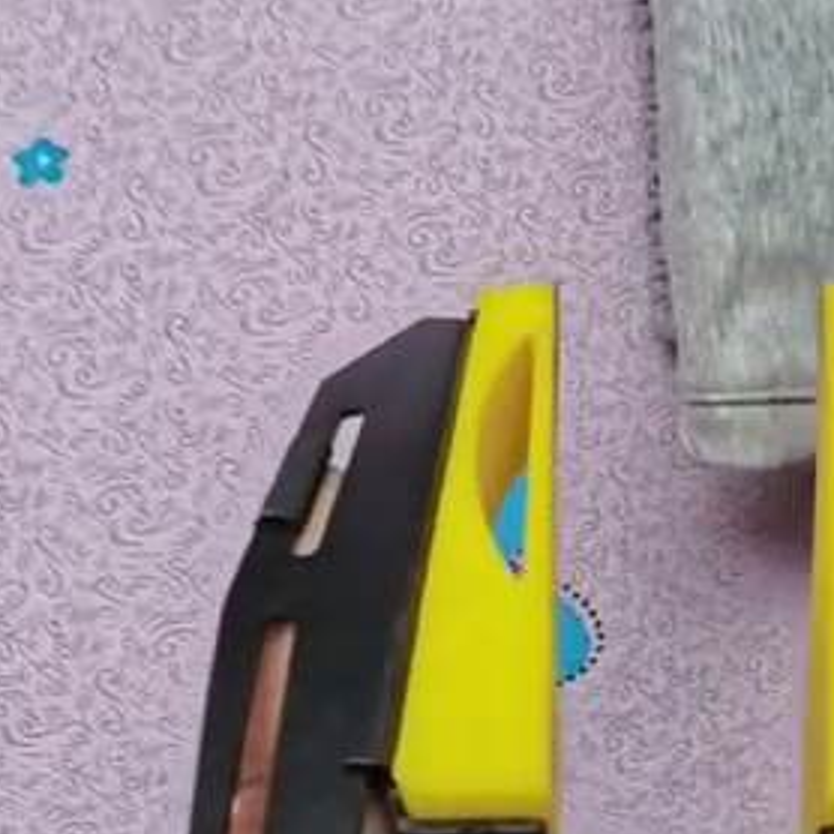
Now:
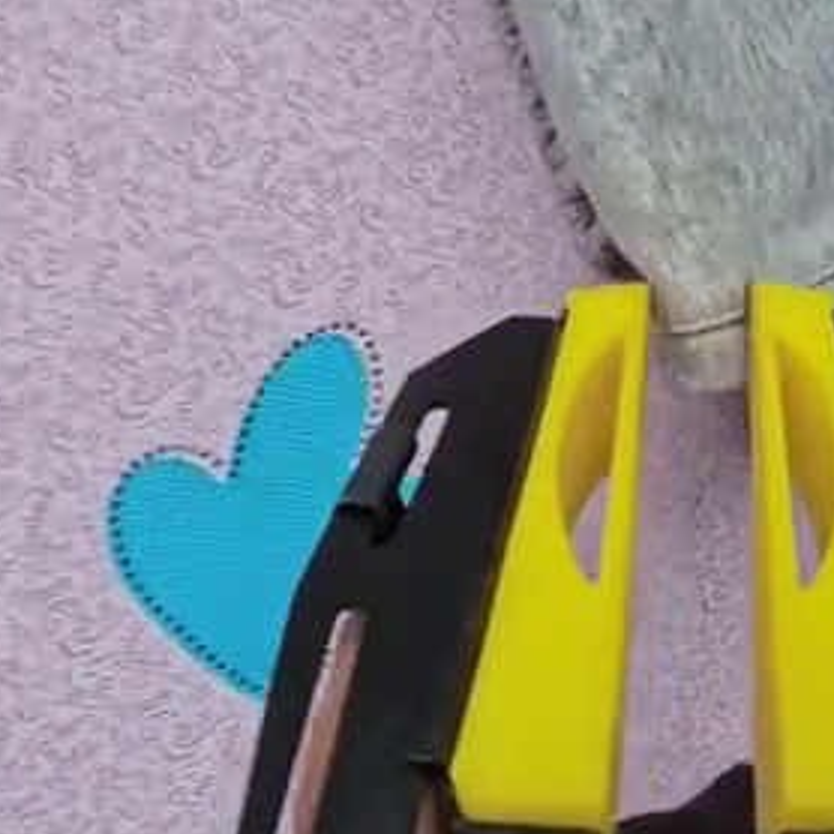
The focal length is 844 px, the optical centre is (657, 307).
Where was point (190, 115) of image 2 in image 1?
[430, 212]
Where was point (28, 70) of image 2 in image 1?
[290, 132]
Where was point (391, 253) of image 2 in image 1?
[585, 383]
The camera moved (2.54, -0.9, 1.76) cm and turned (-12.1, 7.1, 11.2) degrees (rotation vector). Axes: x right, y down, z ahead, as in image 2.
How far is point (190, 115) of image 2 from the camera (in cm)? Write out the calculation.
Match in image 1: (430, 212)
Lens distortion: too large to triangulate
Depth ≈ 23.1 cm
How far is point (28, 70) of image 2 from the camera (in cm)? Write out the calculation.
Match in image 1: (290, 132)
Lens distortion: too large to triangulate
Depth ≈ 20.4 cm
